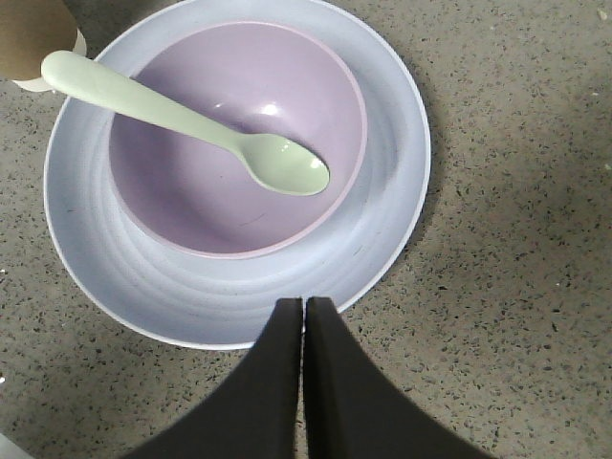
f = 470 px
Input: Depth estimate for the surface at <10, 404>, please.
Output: 0.252 m
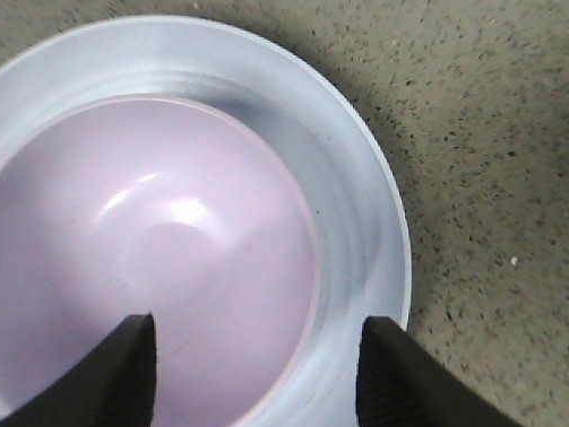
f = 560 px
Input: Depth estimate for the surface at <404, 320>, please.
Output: 0.211 m
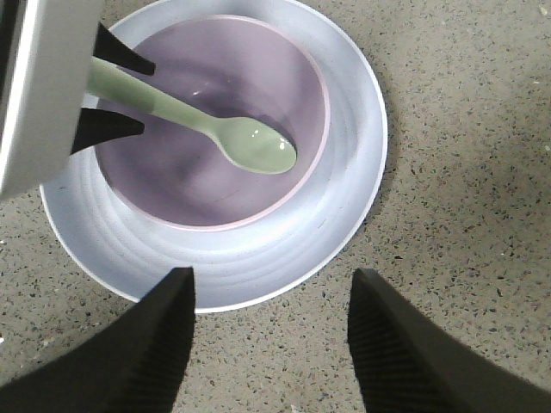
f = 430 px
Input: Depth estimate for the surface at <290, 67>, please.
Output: 0.264 m
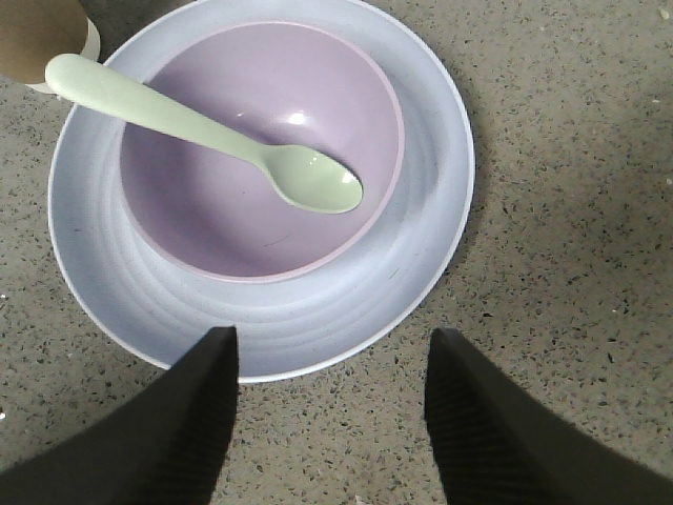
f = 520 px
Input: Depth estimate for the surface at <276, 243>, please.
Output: 0.266 m
